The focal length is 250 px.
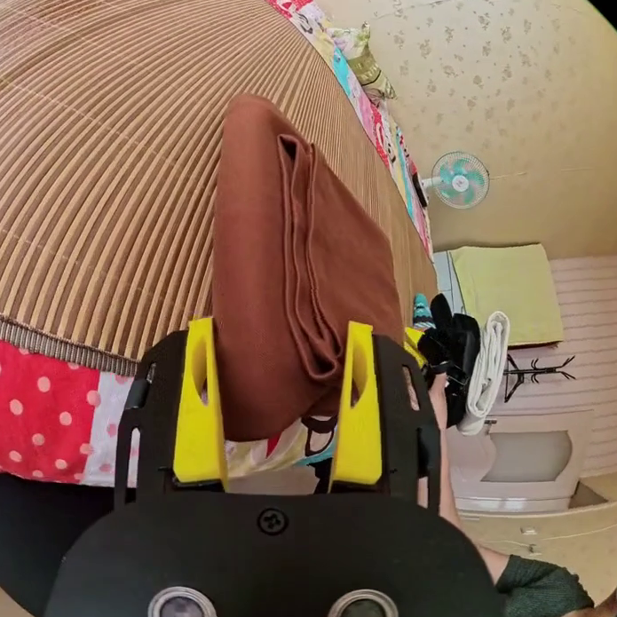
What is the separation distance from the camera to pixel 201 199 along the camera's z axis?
0.650 ft

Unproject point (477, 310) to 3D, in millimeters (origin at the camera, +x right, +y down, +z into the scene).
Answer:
(1727, -7, 2267)

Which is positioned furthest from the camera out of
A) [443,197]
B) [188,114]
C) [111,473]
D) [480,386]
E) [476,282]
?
[476,282]

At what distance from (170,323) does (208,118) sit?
0.219 m

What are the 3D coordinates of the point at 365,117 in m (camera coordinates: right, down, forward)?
(0.263, -0.828, 0.908)

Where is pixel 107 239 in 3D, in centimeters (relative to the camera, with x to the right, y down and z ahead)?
(-13.2, -4.9, 13.1)

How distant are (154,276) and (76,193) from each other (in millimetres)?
84

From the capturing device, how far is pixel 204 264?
195 millimetres

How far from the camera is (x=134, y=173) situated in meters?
0.147

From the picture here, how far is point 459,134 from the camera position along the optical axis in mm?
1410

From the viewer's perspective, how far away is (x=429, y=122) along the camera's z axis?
4.564ft

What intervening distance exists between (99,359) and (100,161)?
142 millimetres

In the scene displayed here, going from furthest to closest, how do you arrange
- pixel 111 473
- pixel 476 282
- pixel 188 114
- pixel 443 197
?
pixel 476 282 → pixel 443 197 → pixel 188 114 → pixel 111 473

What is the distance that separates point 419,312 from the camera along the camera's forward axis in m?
0.941

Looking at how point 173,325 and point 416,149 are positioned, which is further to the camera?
point 416,149

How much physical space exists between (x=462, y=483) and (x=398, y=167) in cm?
294.3

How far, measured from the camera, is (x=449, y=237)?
94.62 inches

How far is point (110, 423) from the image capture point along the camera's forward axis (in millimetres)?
119

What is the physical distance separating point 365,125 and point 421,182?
104.1 cm

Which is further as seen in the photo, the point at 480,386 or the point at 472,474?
the point at 472,474

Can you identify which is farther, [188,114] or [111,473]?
[188,114]

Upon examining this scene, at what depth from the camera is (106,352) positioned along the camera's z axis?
122mm

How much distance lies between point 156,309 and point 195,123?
0.627 ft
